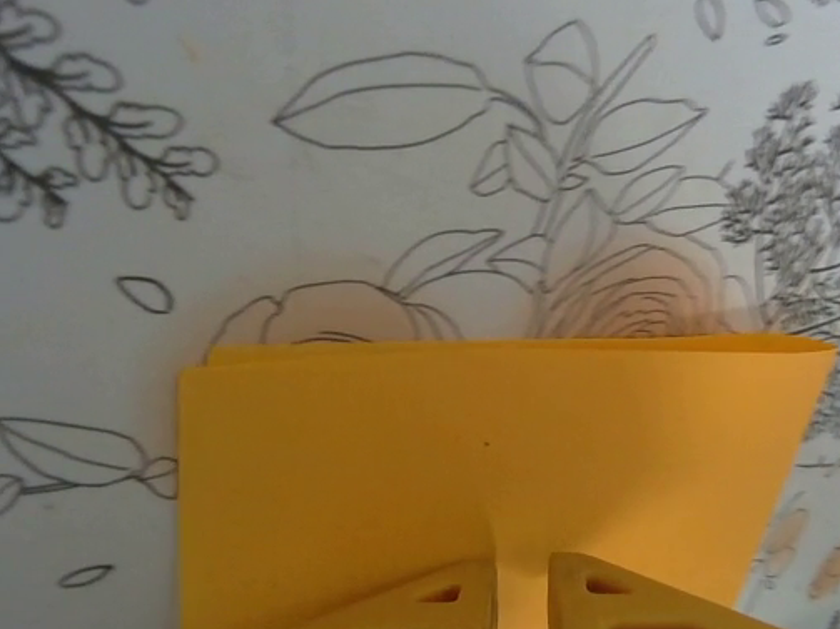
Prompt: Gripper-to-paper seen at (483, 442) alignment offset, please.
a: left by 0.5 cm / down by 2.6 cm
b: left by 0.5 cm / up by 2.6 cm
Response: b: left by 0.5 cm / up by 2.6 cm

